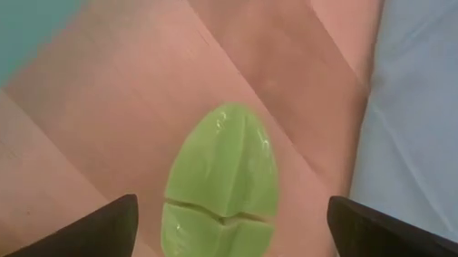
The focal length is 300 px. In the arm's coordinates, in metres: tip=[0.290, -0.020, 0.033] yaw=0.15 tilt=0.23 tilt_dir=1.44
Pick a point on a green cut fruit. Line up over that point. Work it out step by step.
Green cut fruit: at (220, 208)
Spot straight below the gripper: (233, 201)
Gap right in the picture ≈ -0.006 m
Gap up in the picture ≈ -0.003 m
Picture right, in the arm's axes = (cos(yaw), sin(yaw)) = (cos(0.15), sin(0.15)) = (0.989, 0.149)
Picture up, in the arm's axes = (-sin(yaw), cos(yaw)) = (-0.149, 0.989)
Move = gap right * picture right + gap up * picture up = -0.006 * (0.989, 0.149) + (-0.003) * (-0.149, 0.989) = (-0.005, -0.004) m
Target = tip + move = (0.290, -0.020) + (-0.005, -0.004) = (0.285, -0.024) m
Distance to move = sqrt((-0.005)^2 + (-0.004)^2) = 0.006 m
Lined up already (within 0.02 m)? 0.006 < 0.02, so yes
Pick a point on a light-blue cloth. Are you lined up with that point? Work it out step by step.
Light-blue cloth: at (427, 179)
Spot straight below the gripper: (233, 201)
Gap right in the picture ≈ 0.114 m
Gap up in the picture ≈ 0.002 m
Picture right, in the arm's axes = (cos(yaw), sin(yaw)) = (cos(0.15), sin(0.15)) = (0.989, 0.149)
Picture up, in the arm's axes = (-sin(yaw), cos(yaw)) = (-0.149, 0.989)
Move = gap right * picture right + gap up * picture up = 0.114 * (0.989, 0.149) + 0.002 * (-0.149, 0.989) = (0.112, 0.019) m
Target = tip + move = (0.290, -0.020) + (0.112, 0.019) = (0.402, -0.001) m
Distance to move = sqrt(0.112^2 + 0.019^2) = 0.114 m
Lined up (within 0.02 m)? 0.114 >= 0.02, so no
